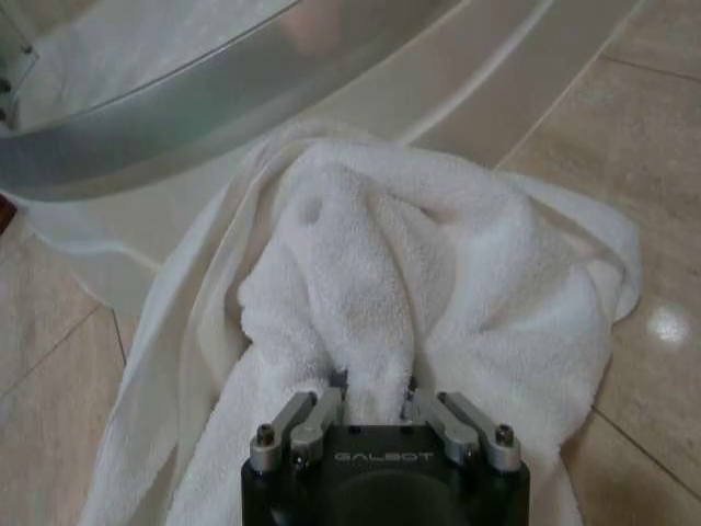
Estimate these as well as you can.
What is the distance between the camera and the spot at pixel (145, 273) in m?
Answer: 0.394
